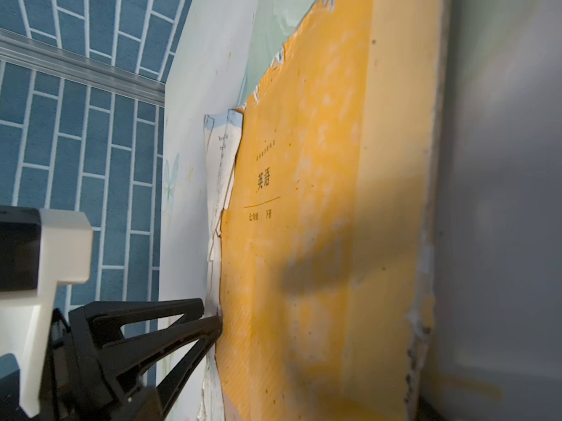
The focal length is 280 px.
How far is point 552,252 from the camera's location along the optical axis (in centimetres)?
6.6

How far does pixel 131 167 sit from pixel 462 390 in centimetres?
57.7

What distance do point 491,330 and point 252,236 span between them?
11.8cm

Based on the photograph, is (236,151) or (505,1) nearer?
(505,1)

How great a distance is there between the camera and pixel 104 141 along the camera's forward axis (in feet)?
1.69

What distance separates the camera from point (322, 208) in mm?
111

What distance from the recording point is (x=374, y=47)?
0.320ft

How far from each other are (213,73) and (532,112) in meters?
0.29

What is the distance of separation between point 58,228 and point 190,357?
0.11 meters

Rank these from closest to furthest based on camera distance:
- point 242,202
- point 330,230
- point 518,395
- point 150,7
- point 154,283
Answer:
point 518,395 → point 330,230 → point 242,202 → point 150,7 → point 154,283

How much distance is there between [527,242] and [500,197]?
1.2 centimetres

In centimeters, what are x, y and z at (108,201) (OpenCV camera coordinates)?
(-31.0, -1.4, 49.5)

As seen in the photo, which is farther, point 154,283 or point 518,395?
point 154,283

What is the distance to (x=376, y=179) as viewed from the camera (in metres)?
0.09

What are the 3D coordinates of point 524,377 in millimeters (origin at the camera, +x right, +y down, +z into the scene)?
(56, 36, 66)

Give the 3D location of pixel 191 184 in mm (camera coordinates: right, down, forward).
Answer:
(-107, -27, 335)

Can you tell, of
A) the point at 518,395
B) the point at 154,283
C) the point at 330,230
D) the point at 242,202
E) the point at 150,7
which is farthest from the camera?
the point at 154,283

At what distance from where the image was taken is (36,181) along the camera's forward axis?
442 millimetres

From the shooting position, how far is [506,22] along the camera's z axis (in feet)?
0.27

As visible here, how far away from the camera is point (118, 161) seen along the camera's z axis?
1.710 ft

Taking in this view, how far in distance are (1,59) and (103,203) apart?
10.31 inches

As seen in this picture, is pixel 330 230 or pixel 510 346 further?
pixel 330 230

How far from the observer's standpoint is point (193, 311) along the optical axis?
222 mm
